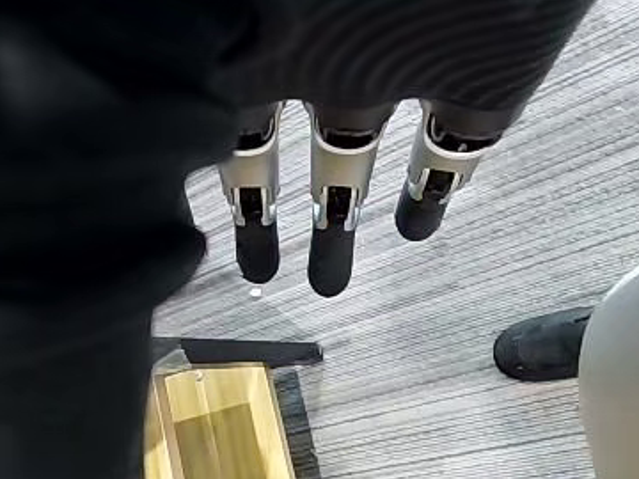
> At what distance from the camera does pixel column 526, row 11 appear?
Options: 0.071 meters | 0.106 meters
0.071 meters
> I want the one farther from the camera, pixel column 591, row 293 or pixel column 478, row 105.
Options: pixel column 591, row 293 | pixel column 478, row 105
pixel column 591, row 293
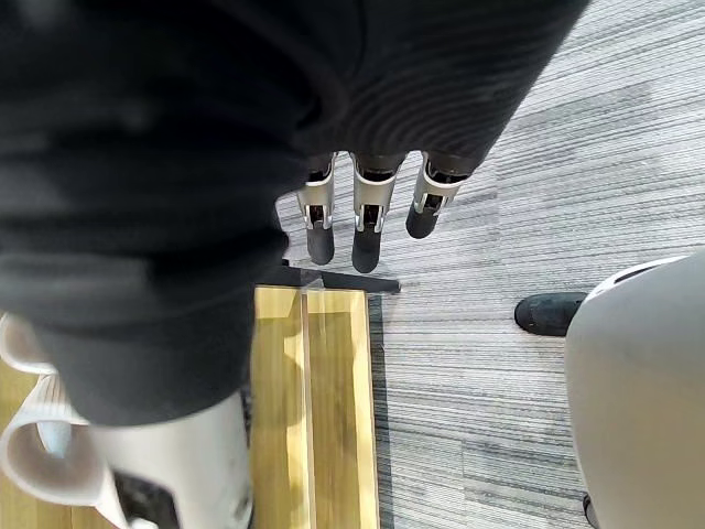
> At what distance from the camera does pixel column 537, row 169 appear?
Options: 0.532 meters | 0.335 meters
0.532 meters
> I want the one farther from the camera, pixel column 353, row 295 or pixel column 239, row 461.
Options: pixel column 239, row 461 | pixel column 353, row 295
pixel column 353, row 295
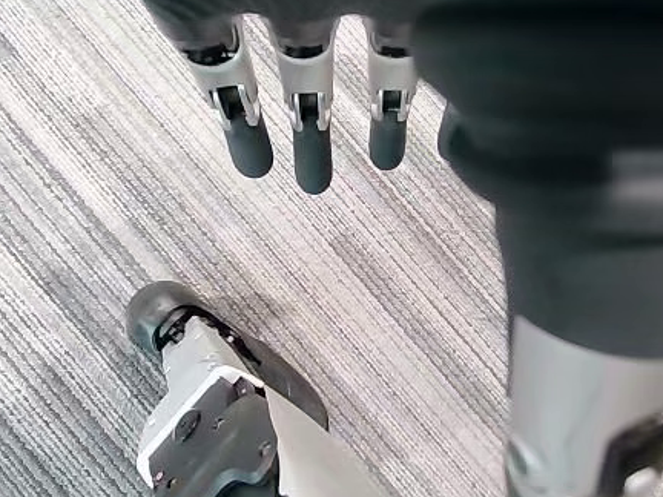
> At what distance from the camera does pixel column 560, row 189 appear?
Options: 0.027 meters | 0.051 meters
0.051 meters
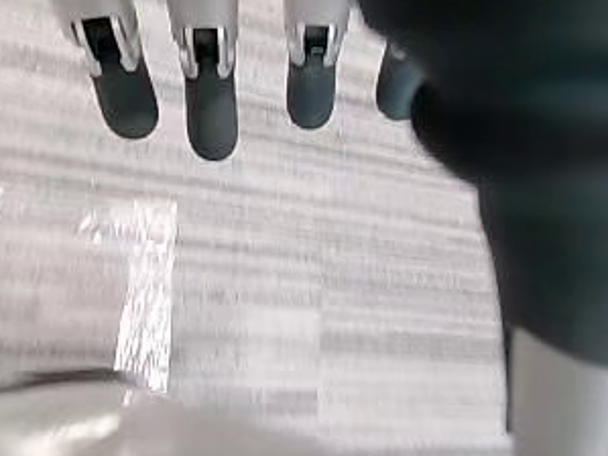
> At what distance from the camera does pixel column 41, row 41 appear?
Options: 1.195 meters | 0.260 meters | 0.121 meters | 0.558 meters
0.558 meters
